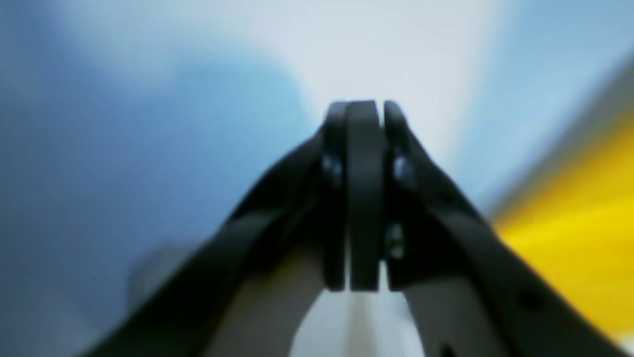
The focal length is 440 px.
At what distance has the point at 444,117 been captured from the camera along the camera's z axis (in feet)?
0.439

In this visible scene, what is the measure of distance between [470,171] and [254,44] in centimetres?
8.3

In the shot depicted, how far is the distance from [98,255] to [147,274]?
2.0 centimetres

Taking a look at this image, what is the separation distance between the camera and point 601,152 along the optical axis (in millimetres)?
122

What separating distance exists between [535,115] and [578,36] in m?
0.028

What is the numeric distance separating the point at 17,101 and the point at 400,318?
0.159m

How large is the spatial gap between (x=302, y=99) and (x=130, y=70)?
0.064 m

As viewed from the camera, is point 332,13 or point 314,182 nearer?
point 314,182

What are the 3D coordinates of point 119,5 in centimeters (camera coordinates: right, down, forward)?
(-7.1, -6.3, 16.5)

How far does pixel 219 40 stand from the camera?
154 millimetres

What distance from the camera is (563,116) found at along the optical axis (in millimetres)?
125

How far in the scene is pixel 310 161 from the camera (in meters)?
0.094

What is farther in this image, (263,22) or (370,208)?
(263,22)

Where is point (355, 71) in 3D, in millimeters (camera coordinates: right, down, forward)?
(13, -35, 142)

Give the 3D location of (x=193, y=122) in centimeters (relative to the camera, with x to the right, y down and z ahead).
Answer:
(-4.2, -1.9, 15.5)

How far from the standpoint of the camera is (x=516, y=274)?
64 millimetres

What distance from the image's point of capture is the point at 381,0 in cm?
14.1

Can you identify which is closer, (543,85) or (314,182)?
(314,182)

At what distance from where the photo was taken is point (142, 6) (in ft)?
0.534

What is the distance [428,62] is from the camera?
0.446ft

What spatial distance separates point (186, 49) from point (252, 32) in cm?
2.5
